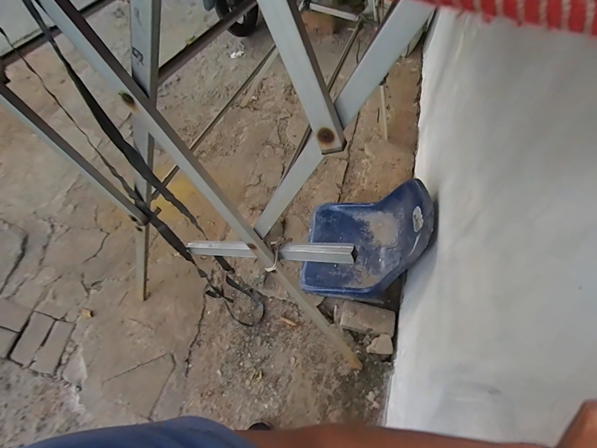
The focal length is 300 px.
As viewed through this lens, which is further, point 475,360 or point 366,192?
point 366,192

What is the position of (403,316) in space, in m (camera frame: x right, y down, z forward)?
(0.431, 0.380, 1.246)

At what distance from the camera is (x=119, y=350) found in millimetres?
1338

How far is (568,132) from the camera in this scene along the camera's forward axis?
18.01 inches

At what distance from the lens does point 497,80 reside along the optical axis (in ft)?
2.571

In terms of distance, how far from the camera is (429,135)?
1.519m

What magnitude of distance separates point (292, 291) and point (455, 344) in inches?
16.65

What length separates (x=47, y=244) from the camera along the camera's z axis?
1.676 m

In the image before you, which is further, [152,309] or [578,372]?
[152,309]

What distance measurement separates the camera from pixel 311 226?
1.516 m

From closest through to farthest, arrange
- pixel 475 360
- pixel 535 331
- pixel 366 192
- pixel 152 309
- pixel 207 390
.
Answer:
1. pixel 535 331
2. pixel 475 360
3. pixel 207 390
4. pixel 152 309
5. pixel 366 192

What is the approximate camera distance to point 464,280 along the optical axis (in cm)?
73.7

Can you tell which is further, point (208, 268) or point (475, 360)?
point (208, 268)

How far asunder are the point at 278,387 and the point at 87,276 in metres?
1.116

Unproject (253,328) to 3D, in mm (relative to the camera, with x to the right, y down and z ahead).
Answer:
(-204, 469, 1361)

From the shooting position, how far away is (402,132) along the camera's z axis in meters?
1.877

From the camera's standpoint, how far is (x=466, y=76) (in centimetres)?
109.0

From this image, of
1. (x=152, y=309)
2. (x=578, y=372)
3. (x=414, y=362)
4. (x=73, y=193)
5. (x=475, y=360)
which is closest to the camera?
(x=578, y=372)

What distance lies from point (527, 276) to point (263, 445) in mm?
463

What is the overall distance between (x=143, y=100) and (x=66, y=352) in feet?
4.743

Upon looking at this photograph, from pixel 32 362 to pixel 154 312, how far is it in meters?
0.591

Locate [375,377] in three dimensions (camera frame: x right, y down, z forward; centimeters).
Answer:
(30.5, 60.9, 119.9)

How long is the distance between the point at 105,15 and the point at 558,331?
41.01 inches
